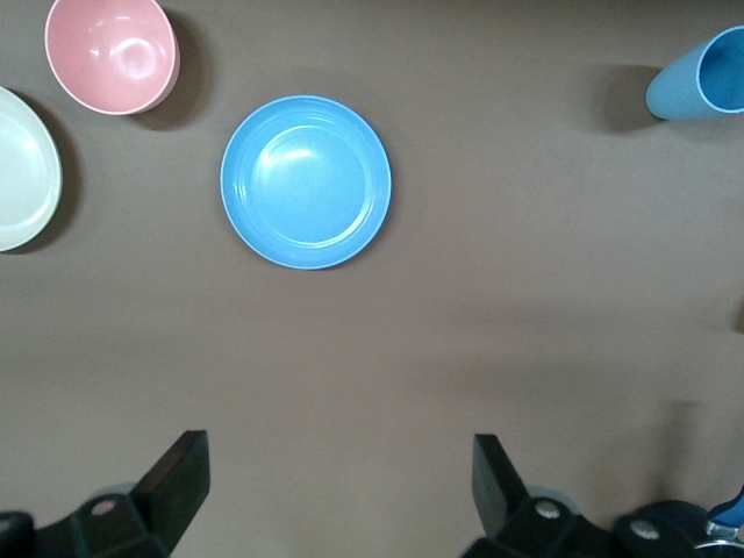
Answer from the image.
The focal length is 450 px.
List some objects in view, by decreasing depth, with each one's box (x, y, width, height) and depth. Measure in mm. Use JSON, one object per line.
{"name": "blue plate", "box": [221, 95, 171, 175], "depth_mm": 538}
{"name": "white plate", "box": [0, 87, 62, 164], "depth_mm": 527}
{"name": "pink bowl", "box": [45, 0, 135, 115], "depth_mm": 506}
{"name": "blue cup", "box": [646, 26, 98, 94], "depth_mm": 497}

